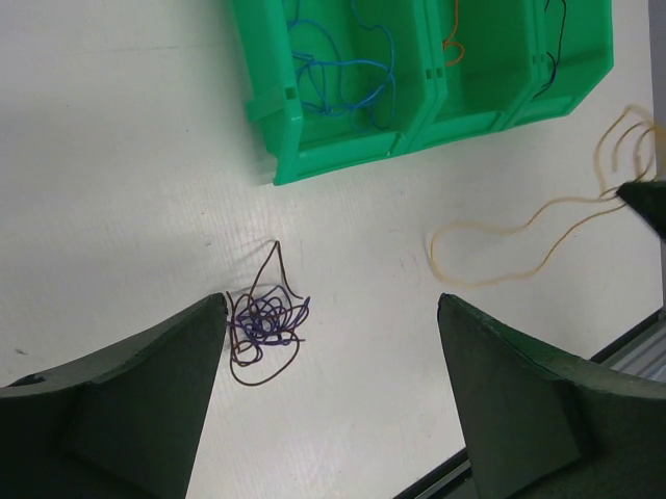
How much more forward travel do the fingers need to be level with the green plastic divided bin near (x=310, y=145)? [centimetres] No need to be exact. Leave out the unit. 17
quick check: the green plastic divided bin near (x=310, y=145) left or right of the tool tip left
